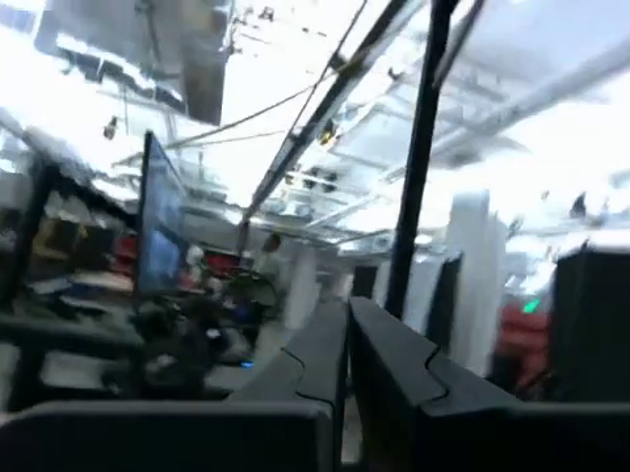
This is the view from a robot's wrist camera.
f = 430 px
Give the depth of the point at (486, 388) relative to the camera. Measure in meters. Tell me briefly.
Roughly 0.06m.
Camera-to-point at (491, 205) range in meters? Tell me briefly.
4.43m from the camera.
Camera distance of the point at (530, 100) in meters? Answer in a sentence.
The point at (530, 100) sits about 3.15m away.
Checking: how far is the point at (530, 100) from the point at (538, 114) in meters? Answer in a sentence.
I'd say 0.14m.
Measure how far the point at (491, 205) and the point at (486, 388) are from each other. Measure in meters. Answer in a sentence.
I'd say 4.73m.
I want to know how far the point at (206, 181) is from the point at (555, 63). Measure in meters. Tell me briefly.
About 3.19m apart.
Is the point at (555, 63) or the point at (532, 181) the nearer one? Tell me briefly.
The point at (555, 63), it seems.
Who's farther from the camera here, the point at (206, 181) or the point at (538, 114)? Answer in a sentence.
The point at (206, 181) is the more distant one.
